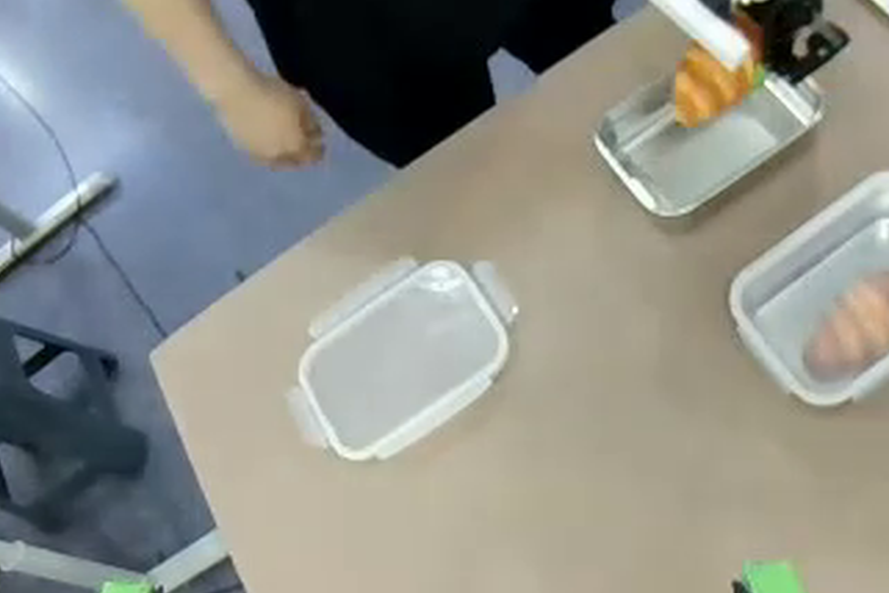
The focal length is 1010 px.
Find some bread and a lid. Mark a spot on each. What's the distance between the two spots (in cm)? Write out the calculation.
Bread: at (882, 311), depth ≈ 73.8 cm
Lid: at (414, 347), depth ≈ 91.1 cm
Difference in the image plane ≈ 37.2 cm
Depth difference = 91.1 - 73.8 = 17.3 cm
Straight-line distance = √(difference in the image plane² + depth difference²) = √(37.2² + 17.3²) = 41.0 cm
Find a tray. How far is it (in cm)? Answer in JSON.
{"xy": [887, 223], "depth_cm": 79.6}
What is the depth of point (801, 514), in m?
0.75
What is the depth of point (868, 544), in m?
0.72
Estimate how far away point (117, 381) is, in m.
2.14
